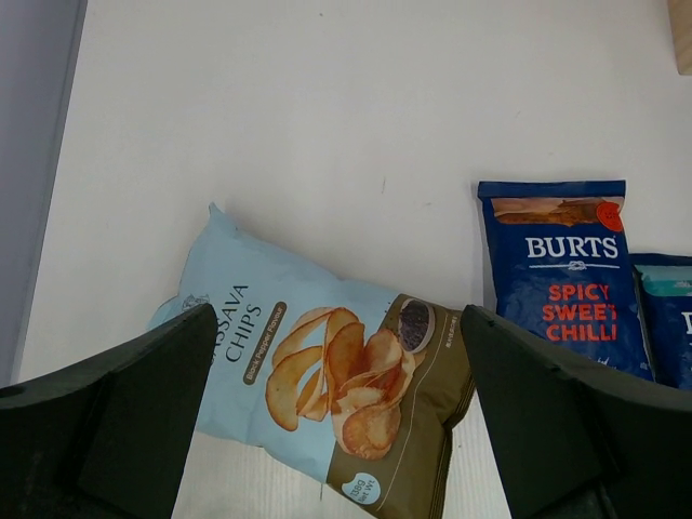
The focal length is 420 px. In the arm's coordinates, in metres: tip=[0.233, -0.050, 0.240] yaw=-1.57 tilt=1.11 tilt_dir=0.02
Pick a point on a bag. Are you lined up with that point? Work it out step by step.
Bag: pixel (342, 375)
Where the gripper would land if lowered straight down: (352, 343)
Offset right in the picture ≈ -0.007 m
Offset up in the picture ≈ -0.023 m
Picture right, in the arm's axes = (cos(yaw), sin(yaw)) = (cos(-1.57), sin(-1.57)) = (0.001, -1.000)
Picture up, in the arm's axes = (-sin(yaw), cos(yaw)) = (1.000, 0.001)
Move = offset right × picture right + offset up × picture up = -0.007 × (0.001, -1.000) + (-0.023) × (1.000, 0.001) = (-0.023, 0.007) m
Target = tip + move = (0.233, -0.050) + (-0.023, 0.007) = (0.210, -0.043) m
Distance to move = √((-0.023)² + 0.007²) = 0.024 m
Lined up (within 0.02 m)? 0.024 ≥ 0.02, so no
